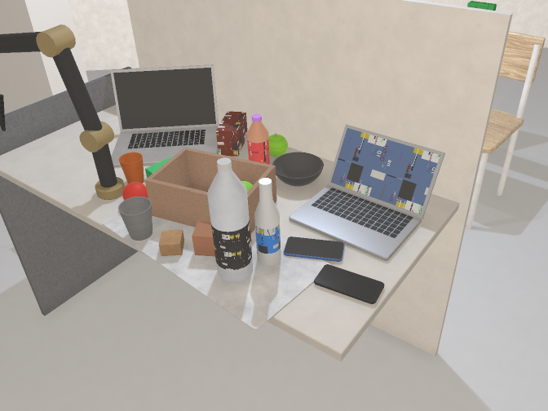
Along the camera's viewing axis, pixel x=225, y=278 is 4.1 feet out.
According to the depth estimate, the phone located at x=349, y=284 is 4.0 feet from the camera.
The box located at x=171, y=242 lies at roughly 4.4 feet from the camera.
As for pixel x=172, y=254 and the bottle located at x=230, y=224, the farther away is pixel x=172, y=254.
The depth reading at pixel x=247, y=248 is 4.0 feet.
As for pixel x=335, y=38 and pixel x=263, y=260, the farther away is pixel x=335, y=38.
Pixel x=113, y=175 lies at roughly 5.1 feet from the camera.
